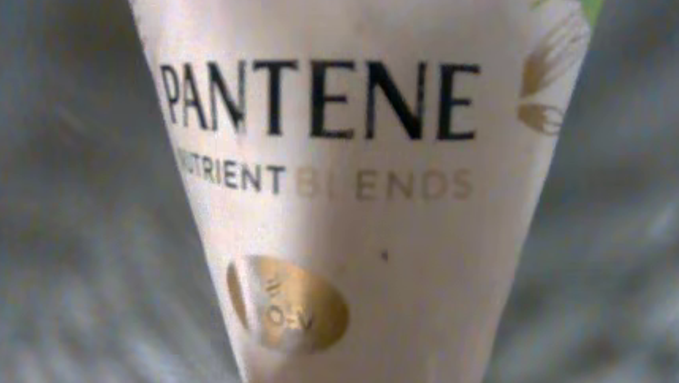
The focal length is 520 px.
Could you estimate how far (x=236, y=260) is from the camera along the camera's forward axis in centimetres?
6.2

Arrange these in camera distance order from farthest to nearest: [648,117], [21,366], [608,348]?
[21,366], [608,348], [648,117]

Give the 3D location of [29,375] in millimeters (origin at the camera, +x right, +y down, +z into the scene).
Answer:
(-103, 61, 175)

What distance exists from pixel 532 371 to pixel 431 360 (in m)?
0.086

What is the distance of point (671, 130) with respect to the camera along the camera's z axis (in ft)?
0.345

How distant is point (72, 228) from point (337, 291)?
0.117m

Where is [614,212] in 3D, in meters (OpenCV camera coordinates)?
(0.063, 0.005, 0.114)

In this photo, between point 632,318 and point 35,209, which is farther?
point 35,209

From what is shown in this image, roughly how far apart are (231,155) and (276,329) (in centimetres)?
2.1

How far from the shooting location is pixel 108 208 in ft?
0.466

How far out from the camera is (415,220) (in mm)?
56

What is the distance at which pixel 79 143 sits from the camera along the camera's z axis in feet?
0.449

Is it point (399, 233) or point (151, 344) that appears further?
point (151, 344)

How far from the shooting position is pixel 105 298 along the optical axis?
15.4 cm

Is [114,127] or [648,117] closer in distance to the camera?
[648,117]

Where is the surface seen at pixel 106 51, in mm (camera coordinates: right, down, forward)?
(-57, -34, 127)

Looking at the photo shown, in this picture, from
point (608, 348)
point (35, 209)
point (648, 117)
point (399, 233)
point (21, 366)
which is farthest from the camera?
point (21, 366)

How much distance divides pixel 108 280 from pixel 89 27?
7.1 cm

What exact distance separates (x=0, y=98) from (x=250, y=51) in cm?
11.7

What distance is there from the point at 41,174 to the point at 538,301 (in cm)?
13.5

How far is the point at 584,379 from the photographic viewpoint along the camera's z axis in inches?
5.12

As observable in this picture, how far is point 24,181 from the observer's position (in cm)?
14.5

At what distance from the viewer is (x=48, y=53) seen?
0.130m
